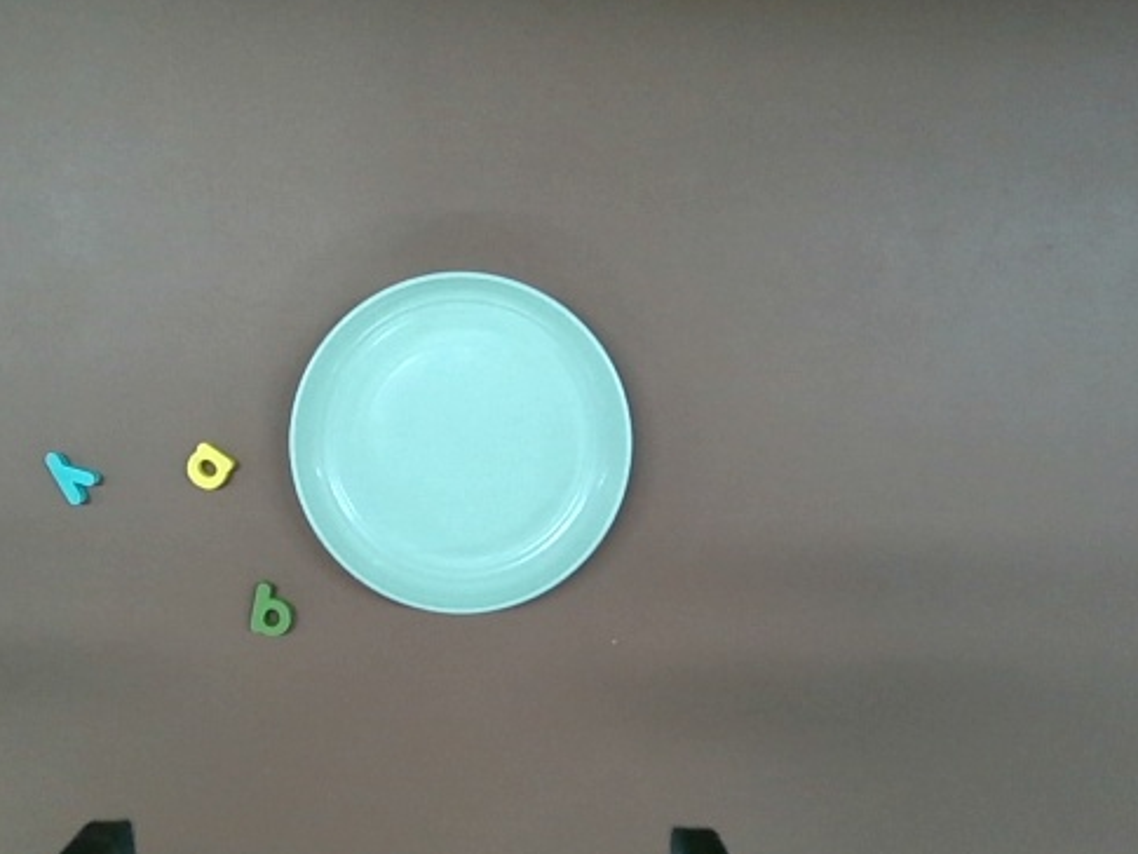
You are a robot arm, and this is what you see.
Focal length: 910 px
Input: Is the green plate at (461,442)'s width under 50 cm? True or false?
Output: True.
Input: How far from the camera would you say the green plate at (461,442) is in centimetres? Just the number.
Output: 54.6
